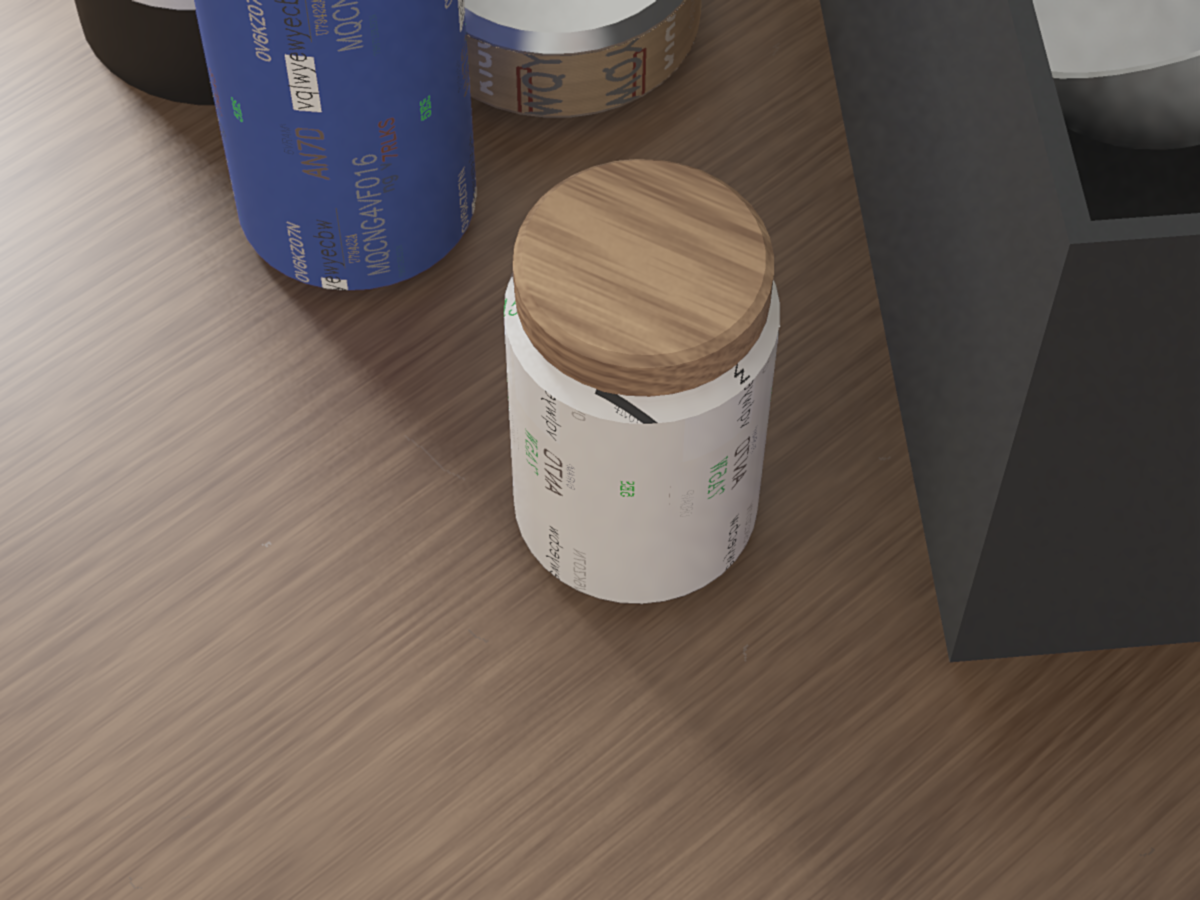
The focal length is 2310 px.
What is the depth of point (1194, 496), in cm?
51.5
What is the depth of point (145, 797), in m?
0.55
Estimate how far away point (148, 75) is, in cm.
66.4
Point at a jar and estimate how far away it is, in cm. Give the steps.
Pixel: (639, 377)
Opposite edges: (508, 381), (772, 381)
Size in the image = 772 − 508 = 264 px
Real size ≈ 6.0 cm
Distance = focal length × real size ÷ size in the image = 2310 × 6.0 ÷ 264 = 52.5 cm
